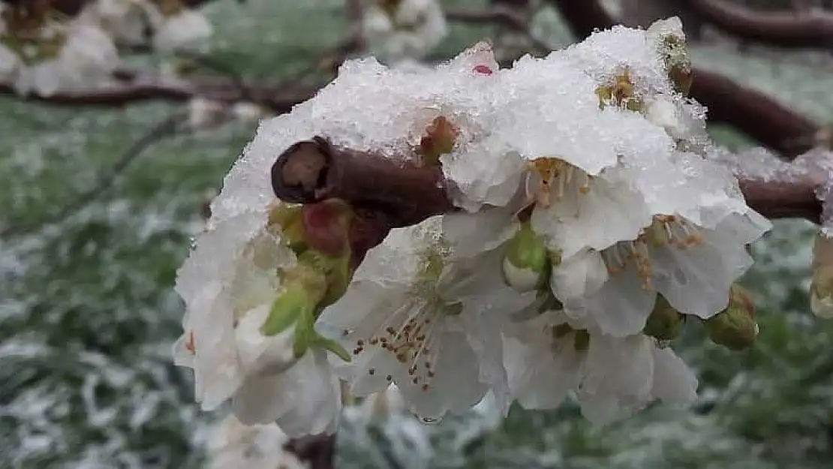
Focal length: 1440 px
So is the flower center @ (414, 325) further from the camera than 14 centimetres, would you say? Yes or no?
=> Yes
How far into the scene is the white petal @ (593, 218), counting from the camera? Measure in centimeters. Digits only.
=> 21.6
Looking at this photo, what's the depth of the tree branch @ (430, 195)? Measure in centimeters. Digits only.
=> 21.7
